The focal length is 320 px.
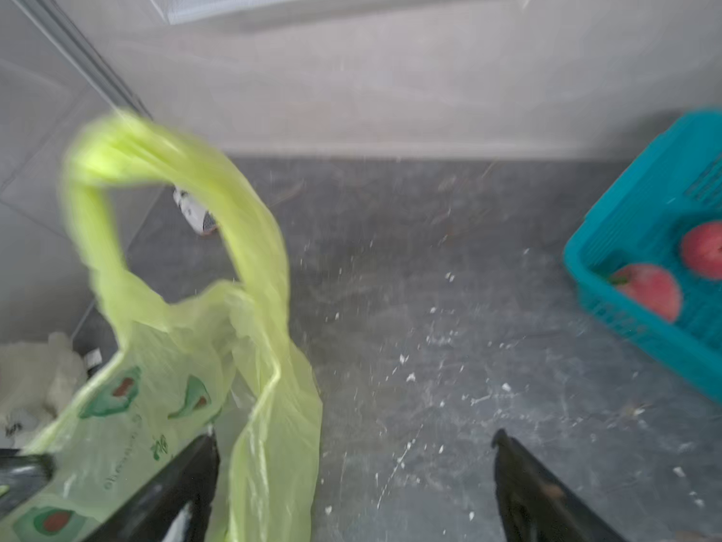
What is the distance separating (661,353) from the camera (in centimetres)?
33.3

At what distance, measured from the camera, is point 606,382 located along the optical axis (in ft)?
1.182

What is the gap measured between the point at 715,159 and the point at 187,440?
63.6 cm

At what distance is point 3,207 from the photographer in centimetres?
53.0

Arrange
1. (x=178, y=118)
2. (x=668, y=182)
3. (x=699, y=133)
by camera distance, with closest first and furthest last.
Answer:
(x=699, y=133)
(x=668, y=182)
(x=178, y=118)

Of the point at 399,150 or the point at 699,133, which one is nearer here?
the point at 699,133

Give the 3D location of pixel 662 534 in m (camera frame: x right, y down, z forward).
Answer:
(0.278, 0.226, 0.300)

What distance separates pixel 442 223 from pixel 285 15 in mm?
366

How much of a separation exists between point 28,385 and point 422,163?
0.667 m

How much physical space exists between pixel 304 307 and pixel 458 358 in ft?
0.766

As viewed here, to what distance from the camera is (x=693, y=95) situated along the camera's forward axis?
39.8 cm

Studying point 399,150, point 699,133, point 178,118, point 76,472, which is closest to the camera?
point 76,472

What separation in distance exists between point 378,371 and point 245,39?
1.709ft

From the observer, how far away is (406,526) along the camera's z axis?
34.7 centimetres

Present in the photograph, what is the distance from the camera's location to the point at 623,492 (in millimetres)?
318

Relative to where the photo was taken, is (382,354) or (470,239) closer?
(382,354)

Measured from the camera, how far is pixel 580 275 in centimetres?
31.5

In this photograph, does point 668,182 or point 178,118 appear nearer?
point 668,182

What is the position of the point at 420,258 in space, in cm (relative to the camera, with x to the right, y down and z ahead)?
(8.8, -1.8, 48.2)

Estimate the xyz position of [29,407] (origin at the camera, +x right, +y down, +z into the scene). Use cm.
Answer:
(-46.0, 17.6, 44.7)

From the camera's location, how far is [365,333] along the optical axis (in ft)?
1.483

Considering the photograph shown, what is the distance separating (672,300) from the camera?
0.326 meters

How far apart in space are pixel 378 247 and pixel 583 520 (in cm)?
45.3
